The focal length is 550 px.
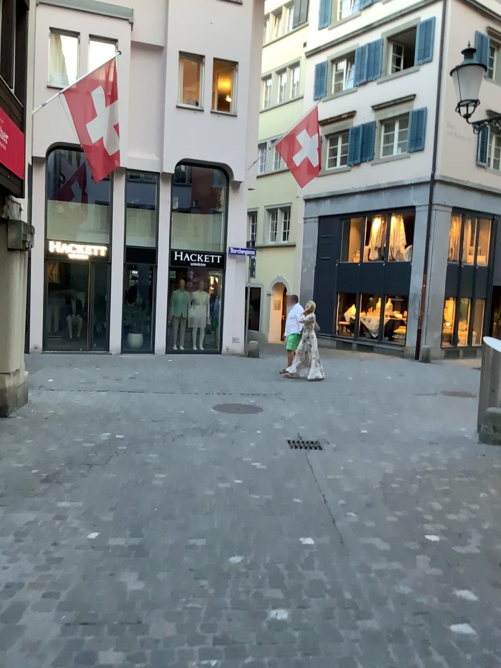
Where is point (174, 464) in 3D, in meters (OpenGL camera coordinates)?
(-0.67, -1.24, -4.97)

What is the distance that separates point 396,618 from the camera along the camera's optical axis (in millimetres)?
2605

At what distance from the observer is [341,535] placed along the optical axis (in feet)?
11.8

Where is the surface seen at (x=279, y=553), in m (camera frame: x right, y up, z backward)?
(0.17, -1.33, -3.26)

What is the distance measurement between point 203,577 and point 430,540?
1577 millimetres

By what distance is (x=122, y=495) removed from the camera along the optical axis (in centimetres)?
409

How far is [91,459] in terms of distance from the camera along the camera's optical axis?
4992 mm

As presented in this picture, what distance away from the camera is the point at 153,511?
382 cm

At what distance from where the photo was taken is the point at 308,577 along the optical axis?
298 centimetres

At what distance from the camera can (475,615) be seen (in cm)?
266

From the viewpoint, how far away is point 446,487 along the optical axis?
4.70 metres

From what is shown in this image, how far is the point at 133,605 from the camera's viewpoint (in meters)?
2.57

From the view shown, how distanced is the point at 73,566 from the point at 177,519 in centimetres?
90

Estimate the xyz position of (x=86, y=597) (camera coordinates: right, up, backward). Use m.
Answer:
(-0.77, -1.28, -2.61)
